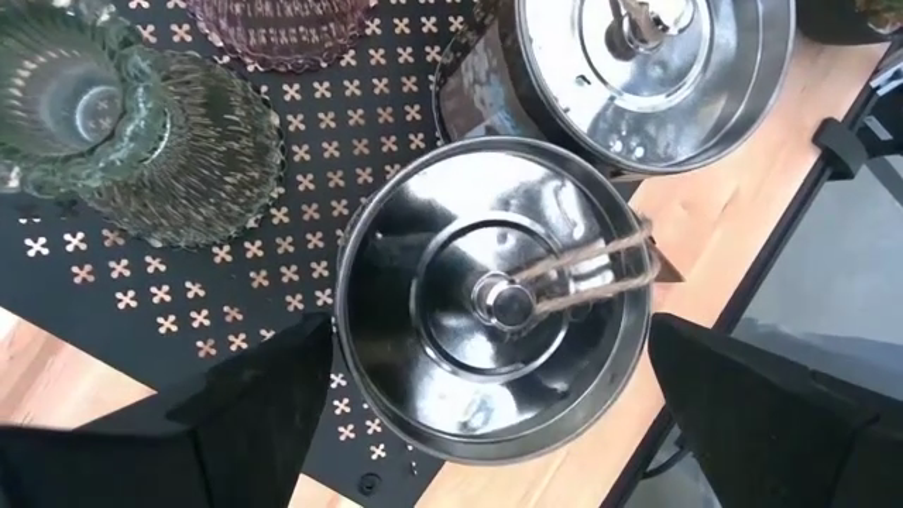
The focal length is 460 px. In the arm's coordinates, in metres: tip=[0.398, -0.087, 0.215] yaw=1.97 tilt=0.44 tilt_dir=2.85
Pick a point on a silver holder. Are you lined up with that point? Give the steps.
Silver holder: at (491, 299)
Where the gripper would land: (491, 335)
Offset right in the image ≈ -0.001 m
Offset up in the image ≈ 0.009 m
Image right, in the arm's axes = (cos(yaw), sin(yaw)) = (cos(1.97), sin(1.97)) = (-0.389, 0.921)
Image up, in the arm's axes = (-sin(yaw), cos(yaw)) = (-0.921, -0.389)
Move = offset right × image right + offset up × image up = -0.001 × (-0.389, 0.921) + 0.009 × (-0.921, -0.389) = (-0.008, -0.004) m
Goal = tip + move = (0.398, -0.087) + (-0.008, -0.004) = (0.390, -0.091) m
Length of the move = √((-0.008)² + (-0.004)²) = 0.009 m
Lined up (within 0.02 m)? 0.009 < 0.02, so yes
